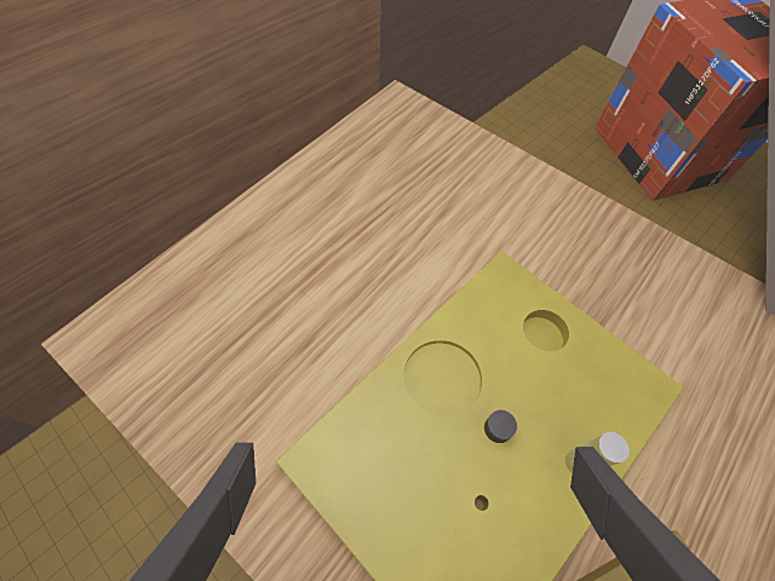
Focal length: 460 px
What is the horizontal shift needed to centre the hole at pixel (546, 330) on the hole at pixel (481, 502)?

Approximately 11.6 centimetres

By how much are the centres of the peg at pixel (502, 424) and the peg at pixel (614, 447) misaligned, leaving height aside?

Approximately 4.7 centimetres

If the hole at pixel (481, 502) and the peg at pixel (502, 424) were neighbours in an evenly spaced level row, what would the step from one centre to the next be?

Approximately 4.2 centimetres

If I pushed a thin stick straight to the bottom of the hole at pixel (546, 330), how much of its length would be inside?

Approximately 1.1 centimetres

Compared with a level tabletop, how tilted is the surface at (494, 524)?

Approximately 0 degrees

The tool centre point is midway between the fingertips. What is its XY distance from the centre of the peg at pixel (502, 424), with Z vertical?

Approximately 6.9 centimetres

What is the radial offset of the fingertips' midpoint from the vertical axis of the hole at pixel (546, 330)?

Approximately 14.0 centimetres

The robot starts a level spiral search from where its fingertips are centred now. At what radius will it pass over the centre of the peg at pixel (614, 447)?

Approximately 10.3 centimetres

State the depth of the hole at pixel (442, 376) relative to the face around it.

Approximately 0.5 centimetres

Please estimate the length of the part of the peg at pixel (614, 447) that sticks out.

Approximately 4.5 centimetres

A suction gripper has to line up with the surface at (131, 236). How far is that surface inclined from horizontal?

Approximately 90 degrees

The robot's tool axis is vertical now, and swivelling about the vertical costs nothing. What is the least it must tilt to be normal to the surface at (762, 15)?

Approximately 0 degrees

